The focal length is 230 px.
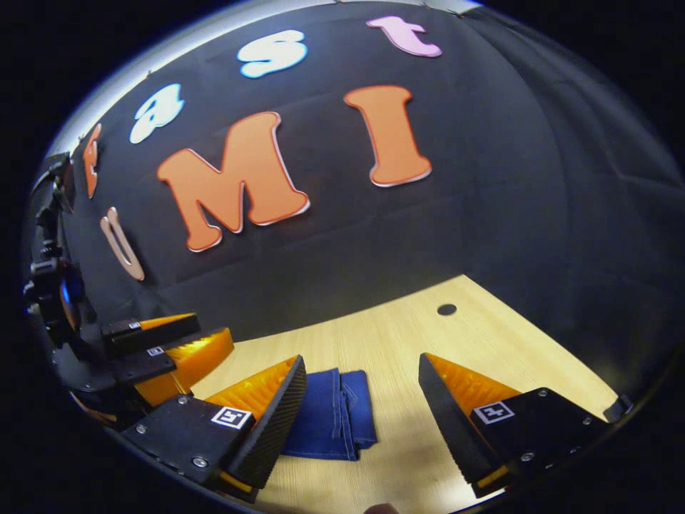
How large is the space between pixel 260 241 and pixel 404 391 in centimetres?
49.2

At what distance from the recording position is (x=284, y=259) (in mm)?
564

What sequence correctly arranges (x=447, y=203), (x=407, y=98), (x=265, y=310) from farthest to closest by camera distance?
(x=265, y=310), (x=447, y=203), (x=407, y=98)

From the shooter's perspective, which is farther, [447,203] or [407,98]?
[447,203]

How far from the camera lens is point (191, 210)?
1.568ft

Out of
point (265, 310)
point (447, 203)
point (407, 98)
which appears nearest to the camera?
point (407, 98)

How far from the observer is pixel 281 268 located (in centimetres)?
57.3

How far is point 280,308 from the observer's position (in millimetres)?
629

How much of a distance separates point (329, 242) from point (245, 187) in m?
0.25

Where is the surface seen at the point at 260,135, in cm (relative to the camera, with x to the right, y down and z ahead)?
(-19.3, -31.4, 43.0)

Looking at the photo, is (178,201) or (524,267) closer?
(178,201)

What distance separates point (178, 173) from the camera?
435mm

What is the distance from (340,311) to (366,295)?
3.85 inches

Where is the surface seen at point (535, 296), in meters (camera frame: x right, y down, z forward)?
(0.657, 0.150, 0.560)

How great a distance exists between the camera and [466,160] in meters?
0.49

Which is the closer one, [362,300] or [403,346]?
[403,346]

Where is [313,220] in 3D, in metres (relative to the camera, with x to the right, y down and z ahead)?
(-0.069, -0.098, 0.528)

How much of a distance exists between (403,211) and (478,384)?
50.6 centimetres

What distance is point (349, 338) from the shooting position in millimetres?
555

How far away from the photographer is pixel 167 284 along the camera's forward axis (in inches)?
22.12

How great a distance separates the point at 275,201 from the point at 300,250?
14.8cm

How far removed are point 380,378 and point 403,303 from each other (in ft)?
0.94

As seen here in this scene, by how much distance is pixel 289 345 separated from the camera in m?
0.59
